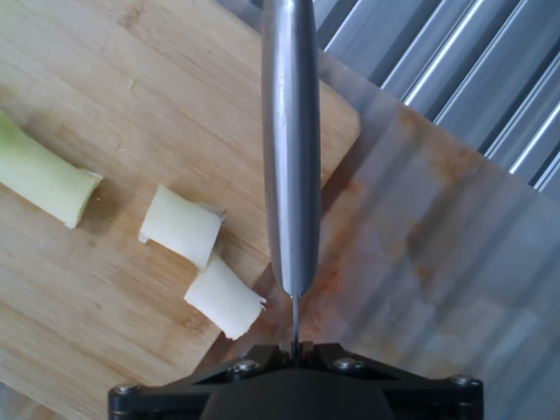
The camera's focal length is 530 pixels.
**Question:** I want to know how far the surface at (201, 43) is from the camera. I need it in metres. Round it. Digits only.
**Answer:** 0.28

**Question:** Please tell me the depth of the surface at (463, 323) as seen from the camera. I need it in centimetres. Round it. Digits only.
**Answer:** 33

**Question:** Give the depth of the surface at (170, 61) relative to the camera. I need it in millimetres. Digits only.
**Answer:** 280

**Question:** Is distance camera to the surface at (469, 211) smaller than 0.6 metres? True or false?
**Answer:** True.

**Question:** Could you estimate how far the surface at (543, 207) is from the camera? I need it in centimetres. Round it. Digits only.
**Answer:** 33

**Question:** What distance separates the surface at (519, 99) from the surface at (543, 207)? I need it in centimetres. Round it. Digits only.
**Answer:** 7

